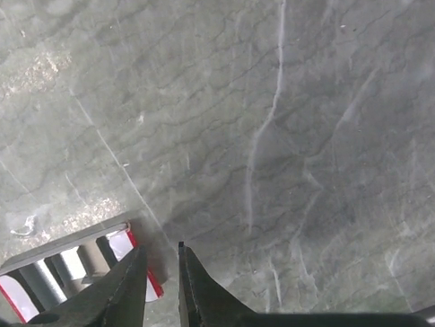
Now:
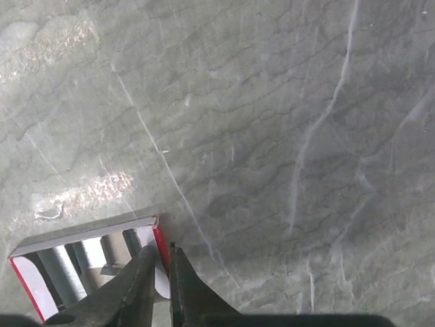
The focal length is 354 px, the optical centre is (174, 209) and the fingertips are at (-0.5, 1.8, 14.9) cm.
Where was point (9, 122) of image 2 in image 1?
out of view
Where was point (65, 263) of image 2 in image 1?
[47, 277]
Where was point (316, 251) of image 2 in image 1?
[276, 249]
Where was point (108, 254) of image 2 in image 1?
[87, 264]
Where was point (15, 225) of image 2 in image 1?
out of view
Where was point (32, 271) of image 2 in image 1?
[17, 289]
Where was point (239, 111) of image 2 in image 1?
[190, 123]
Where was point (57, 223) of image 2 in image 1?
[32, 239]
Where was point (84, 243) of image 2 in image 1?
[63, 255]
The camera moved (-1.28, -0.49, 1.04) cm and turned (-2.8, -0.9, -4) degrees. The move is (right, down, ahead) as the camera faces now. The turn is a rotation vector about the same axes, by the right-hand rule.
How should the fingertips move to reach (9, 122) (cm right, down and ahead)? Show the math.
Same point in image 1: out of view, so can't triangulate
Depth: about 13.6 cm
Right of the camera = (x - centre x) * depth / focal length = (9 - 174) * 13.6 / 354 = -6.3 cm
Down from the camera = (y - centre y) * depth / focal length = (122 - 209) * 13.6 / 354 = -3.3 cm
Offset = (right, down, depth) - fingertips = (-6.3, -3.3, 13.6) - (-0.5, 1.8, 14.9) = (-5.8, -5.1, -1.3) cm
Between the fingers? no
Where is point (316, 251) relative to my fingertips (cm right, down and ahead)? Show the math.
Same point in image 1: (276, 249)
Lens distortion: small
Corrected for the turn = (276, 249) rotated by (2.8, 0.9, 4) degrees = (279, 239)
Parallax in x = 279 - 316 = -37 px
Pixels from centre = 279 - 174 = 105 px
Depth = (focal length * move right - pixels from centre * move ahead) / parallax = (354 * (-1.28) - 105 * 1.04) / (-37) = (-453.12 - 109.2) / (-37) = -562.32 / (-37) = 15.2 cm
Right of the camera = (x - centre x) * depth / focal length = (316 - 174) * 15.2 / 354 = 6.1 cm
Down from the camera = (y - centre y) * depth / focal length = (251 - 209) * 15.2 / 354 = 1.8 cm
Offset = (right, down, depth) - fingertips = (6.1, 1.8, 15.2) - (-0.5, 1.8, 14.9) = (6.6, 0.0, 0.3) cm
Between the fingers? no
